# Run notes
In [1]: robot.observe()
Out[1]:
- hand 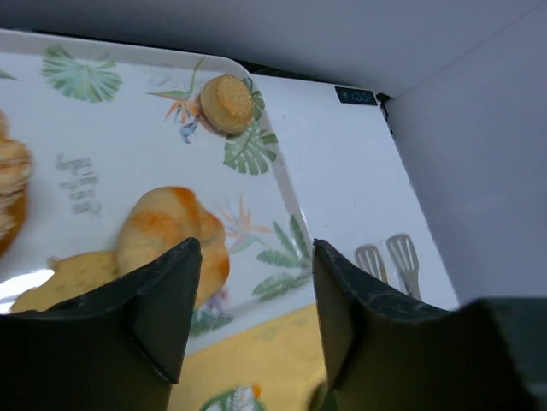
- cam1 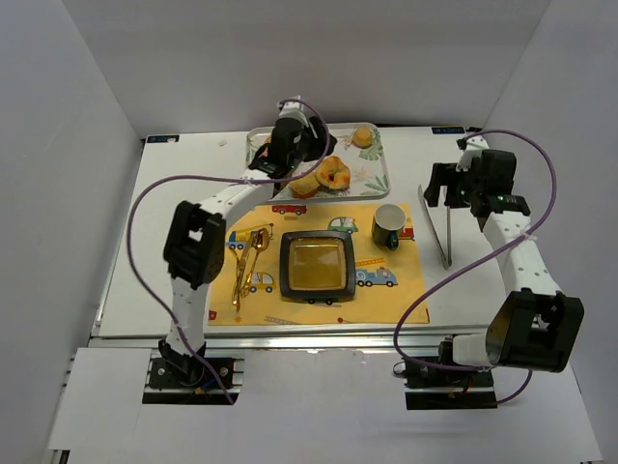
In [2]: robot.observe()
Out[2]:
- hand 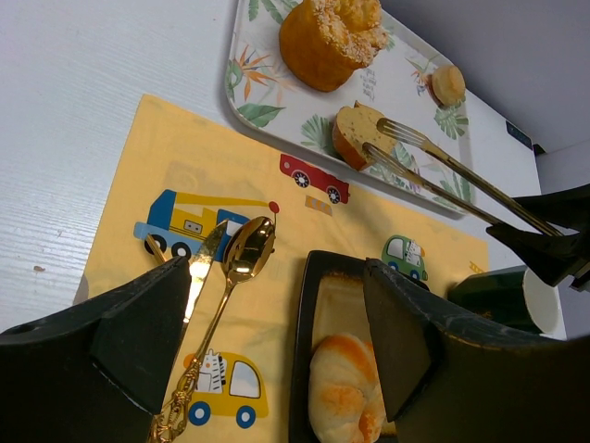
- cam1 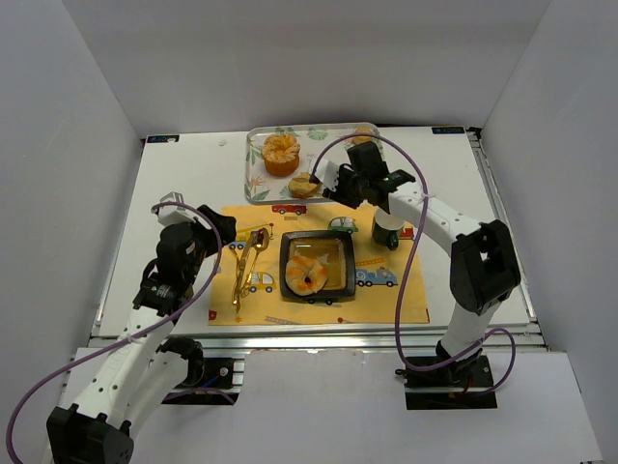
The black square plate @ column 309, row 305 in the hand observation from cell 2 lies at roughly 36 cm from the camera.
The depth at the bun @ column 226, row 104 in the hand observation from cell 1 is 37 cm.
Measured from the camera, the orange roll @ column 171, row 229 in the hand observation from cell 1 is 27 cm away.
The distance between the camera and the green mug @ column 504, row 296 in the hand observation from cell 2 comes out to 44 cm.
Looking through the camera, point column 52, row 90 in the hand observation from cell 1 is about 31 cm away.
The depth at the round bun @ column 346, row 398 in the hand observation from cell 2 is 31 cm.
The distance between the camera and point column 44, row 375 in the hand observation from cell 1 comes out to 5 cm.
